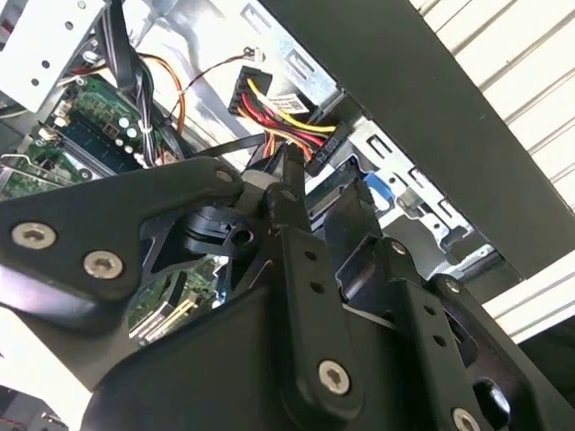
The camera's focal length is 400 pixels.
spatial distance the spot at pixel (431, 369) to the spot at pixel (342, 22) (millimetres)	115
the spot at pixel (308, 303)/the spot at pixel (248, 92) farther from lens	spot at pixel (248, 92)
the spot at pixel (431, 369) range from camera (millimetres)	74
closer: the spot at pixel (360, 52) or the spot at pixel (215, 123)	spot at pixel (360, 52)
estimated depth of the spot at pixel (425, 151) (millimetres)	159
